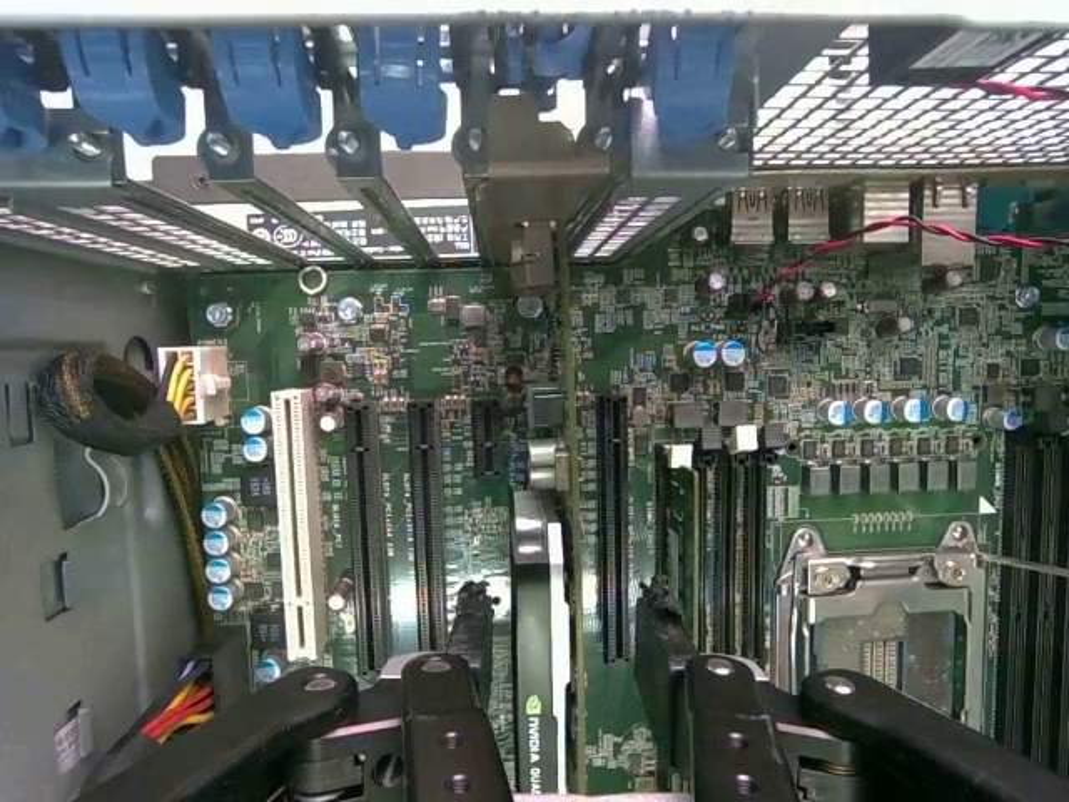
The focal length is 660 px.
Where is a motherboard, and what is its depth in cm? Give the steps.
Pixel: (789, 455)
Endpoints: (212, 546), (1004, 484)
Size in the image = sqrt((1004 - 212)^2 + (546 - 484)^2) = 794 px
Real size ≈ 27.1 cm
Distance = focal length * real size / size in the image = 660 * 27.1 / 794 = 22.5 cm
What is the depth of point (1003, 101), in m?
0.13
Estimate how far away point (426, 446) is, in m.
0.21
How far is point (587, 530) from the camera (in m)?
0.22
